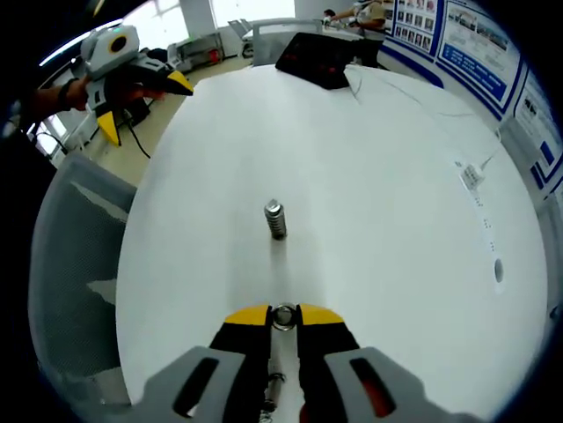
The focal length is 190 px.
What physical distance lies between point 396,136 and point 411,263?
0.218 metres

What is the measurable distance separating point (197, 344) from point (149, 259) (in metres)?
0.120

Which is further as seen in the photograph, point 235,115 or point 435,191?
point 235,115

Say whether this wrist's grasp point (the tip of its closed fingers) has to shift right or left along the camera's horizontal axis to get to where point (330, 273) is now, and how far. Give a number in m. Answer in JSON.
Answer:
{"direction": "right", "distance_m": 0.040}

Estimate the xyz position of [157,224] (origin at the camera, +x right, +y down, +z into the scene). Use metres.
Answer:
(-0.172, 0.008, 0.207)

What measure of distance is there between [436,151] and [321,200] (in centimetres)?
26.4

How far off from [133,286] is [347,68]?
732 millimetres

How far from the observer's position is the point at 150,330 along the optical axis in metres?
0.144

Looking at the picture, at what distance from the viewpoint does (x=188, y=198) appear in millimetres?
221

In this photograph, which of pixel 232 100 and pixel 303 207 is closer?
pixel 303 207

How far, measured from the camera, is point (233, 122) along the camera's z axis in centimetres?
29.1

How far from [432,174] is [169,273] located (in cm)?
38.8

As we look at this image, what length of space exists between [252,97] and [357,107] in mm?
218

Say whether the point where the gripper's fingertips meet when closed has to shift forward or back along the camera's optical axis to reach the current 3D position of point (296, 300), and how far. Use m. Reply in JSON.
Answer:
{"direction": "forward", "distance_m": 0.034}

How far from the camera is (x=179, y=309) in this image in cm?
15.8

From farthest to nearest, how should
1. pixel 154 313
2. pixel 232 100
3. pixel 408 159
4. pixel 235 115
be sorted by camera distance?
pixel 232 100 → pixel 235 115 → pixel 408 159 → pixel 154 313

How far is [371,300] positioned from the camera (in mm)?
153

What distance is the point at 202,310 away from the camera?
0.158 m

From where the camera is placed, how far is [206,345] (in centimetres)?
14.1

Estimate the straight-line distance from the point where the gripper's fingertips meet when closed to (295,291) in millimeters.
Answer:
40

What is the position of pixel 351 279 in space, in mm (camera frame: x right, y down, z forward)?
(65, 59, 164)

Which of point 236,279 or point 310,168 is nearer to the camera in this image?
point 236,279

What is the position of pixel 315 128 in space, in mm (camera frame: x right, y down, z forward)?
(48, -142, 265)

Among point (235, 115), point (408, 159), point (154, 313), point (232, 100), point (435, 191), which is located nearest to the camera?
point (154, 313)

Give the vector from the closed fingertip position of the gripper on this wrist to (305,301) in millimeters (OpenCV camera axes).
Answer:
(15, 15, 33)

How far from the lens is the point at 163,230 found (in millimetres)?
202

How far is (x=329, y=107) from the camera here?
0.295 meters
